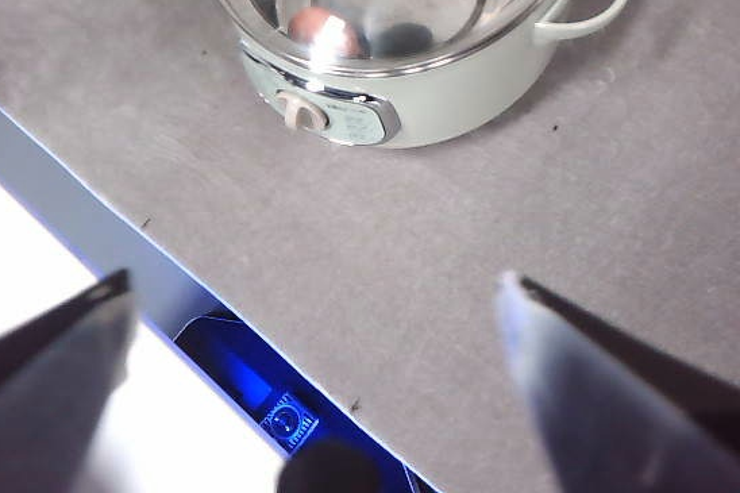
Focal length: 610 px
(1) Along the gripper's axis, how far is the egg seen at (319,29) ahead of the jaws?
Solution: 351 millimeters
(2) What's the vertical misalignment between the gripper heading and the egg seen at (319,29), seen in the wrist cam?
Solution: up: 3 millimeters
